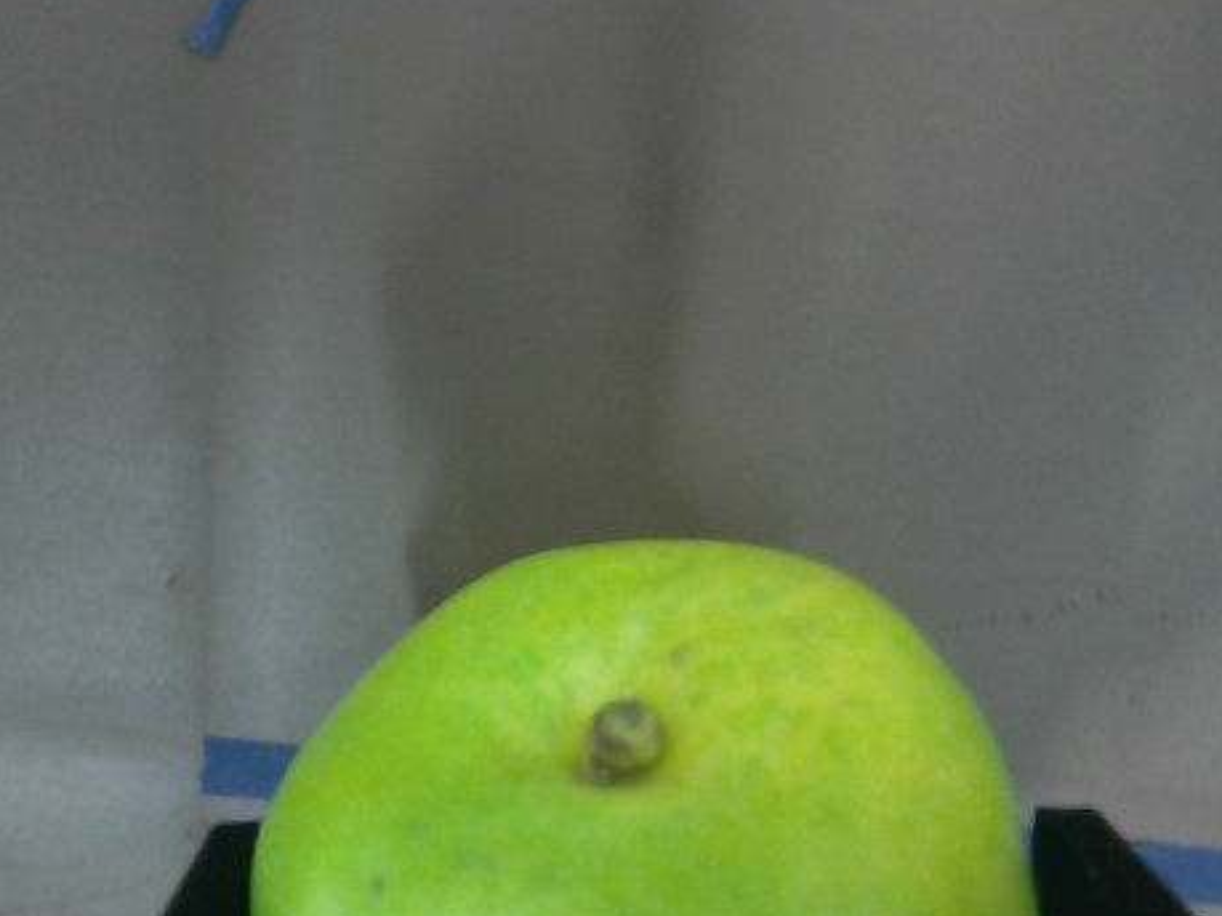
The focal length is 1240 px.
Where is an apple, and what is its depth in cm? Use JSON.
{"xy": [645, 821], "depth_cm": 12.0}
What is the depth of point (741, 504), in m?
0.160
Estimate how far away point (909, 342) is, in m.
0.152
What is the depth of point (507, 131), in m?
0.146
